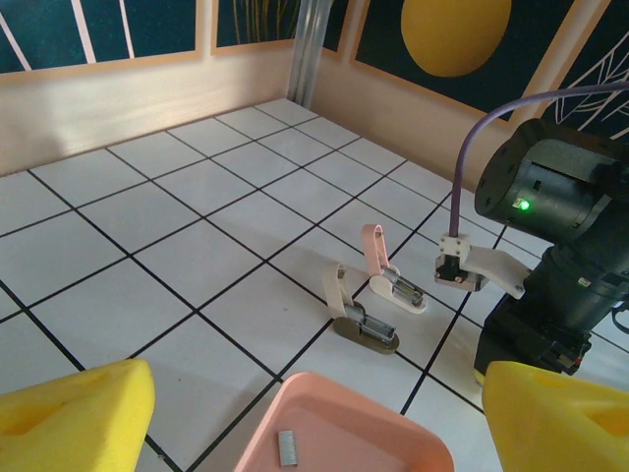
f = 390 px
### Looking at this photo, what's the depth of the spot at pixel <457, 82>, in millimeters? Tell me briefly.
From the viewpoint of this photo, the spot at pixel <457, 82> is 670 millimeters away.

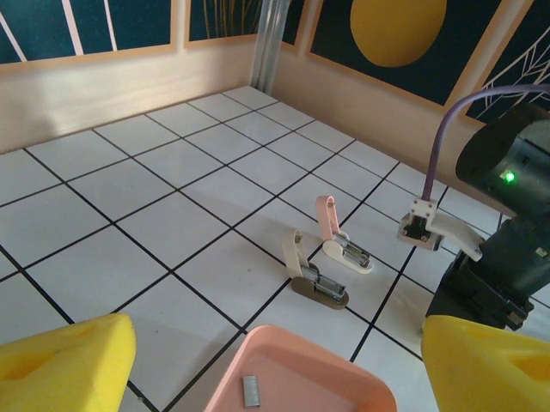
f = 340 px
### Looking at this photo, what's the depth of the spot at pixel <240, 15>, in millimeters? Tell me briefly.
From the viewpoint of this photo, the spot at pixel <240, 15> is 692 millimeters away.

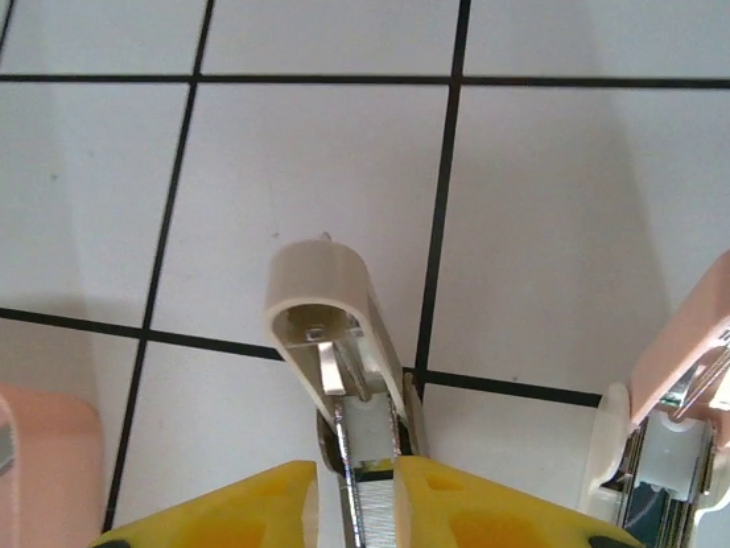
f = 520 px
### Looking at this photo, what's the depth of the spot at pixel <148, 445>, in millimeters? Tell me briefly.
From the viewpoint of this photo, the spot at pixel <148, 445> is 176 millimeters away.

